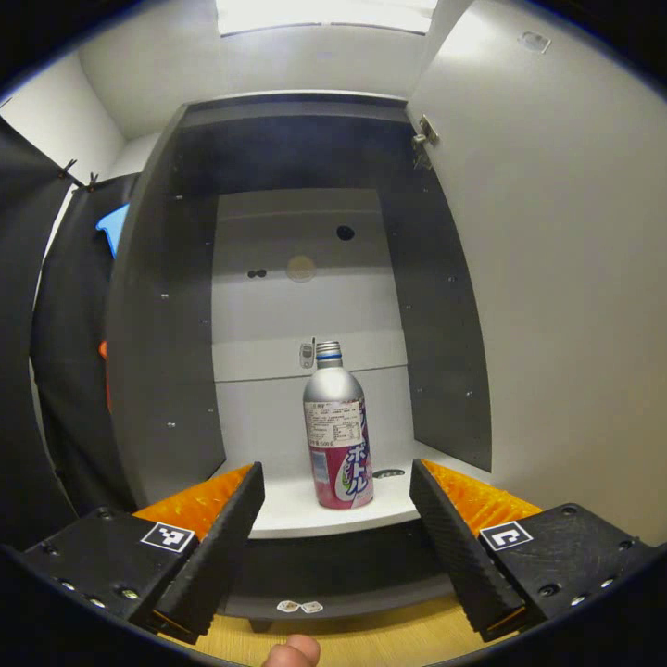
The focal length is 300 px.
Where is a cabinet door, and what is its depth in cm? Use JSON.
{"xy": [587, 306], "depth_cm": 14.6}
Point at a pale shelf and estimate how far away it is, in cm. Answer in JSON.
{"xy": [300, 514], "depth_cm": 24.5}
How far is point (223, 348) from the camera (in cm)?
47.4
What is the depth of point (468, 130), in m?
0.217
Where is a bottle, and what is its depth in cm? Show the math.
Position in the image: (336, 431)
Opposite edges: (306, 429), (366, 422)
Apparent size = sqrt((366 - 306)**2 + (429 - 422)**2) = 60 px
Real size ~ 5.6 cm
Distance from the camera = focal length * real size / apparent size = 300 * 5.6 / 60 = 28.0 cm
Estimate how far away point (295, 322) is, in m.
0.503
